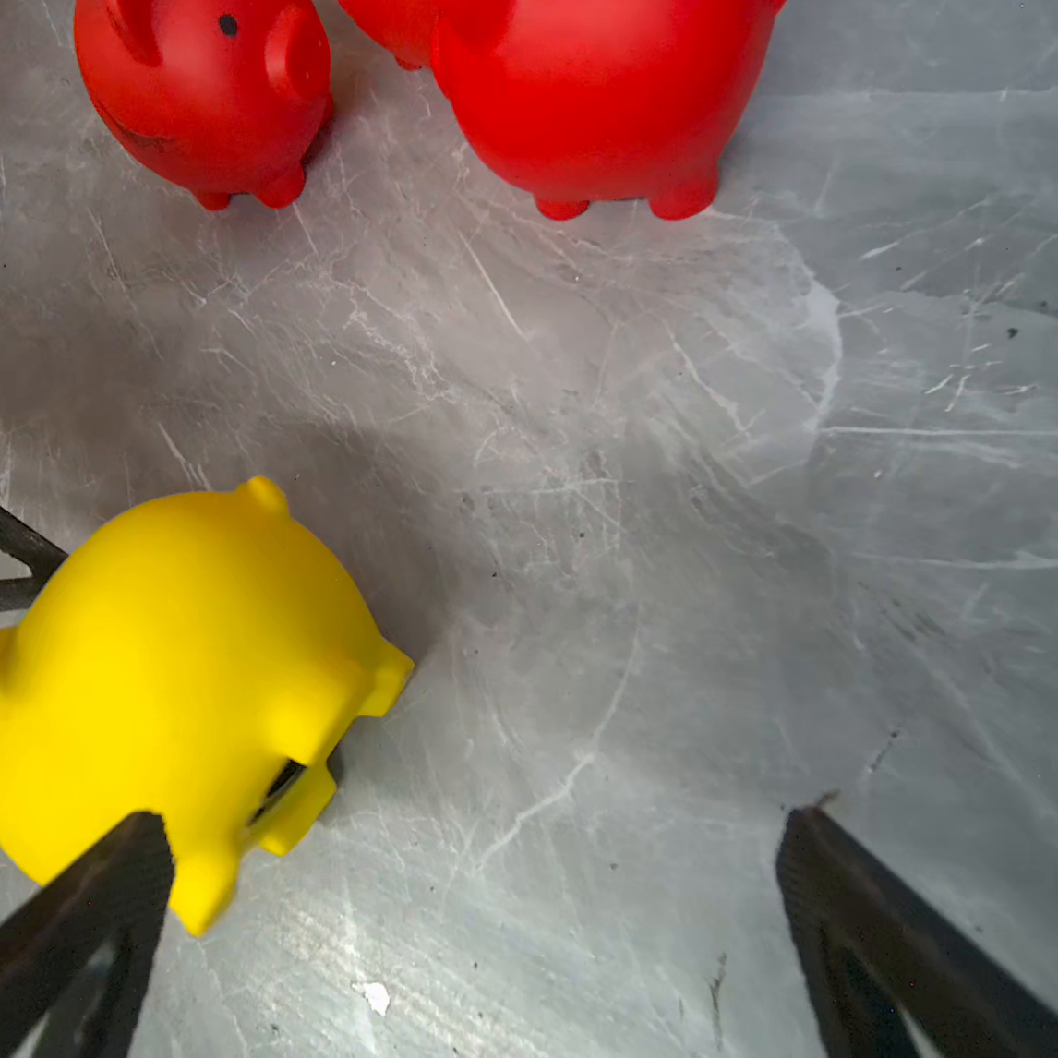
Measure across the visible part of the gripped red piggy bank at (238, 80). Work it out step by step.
Physical span ≈ 10.8 cm
Opposite edges: (83, 80), (329, 80)
Span in the image = 329 - 83 = 246 px
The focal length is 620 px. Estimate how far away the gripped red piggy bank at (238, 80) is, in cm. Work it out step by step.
Distance from the camera = focal length × physical span / span in the image = 620 × 10.8 / 246 = 27.2 cm
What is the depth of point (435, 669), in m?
0.228
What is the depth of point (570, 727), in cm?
20.5
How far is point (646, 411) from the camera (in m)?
0.228
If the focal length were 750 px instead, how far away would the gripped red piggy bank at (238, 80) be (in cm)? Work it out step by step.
Distance from the camera = focal length × physical span / span in the image = 750 × 10.8 / 246 = 32.9 cm
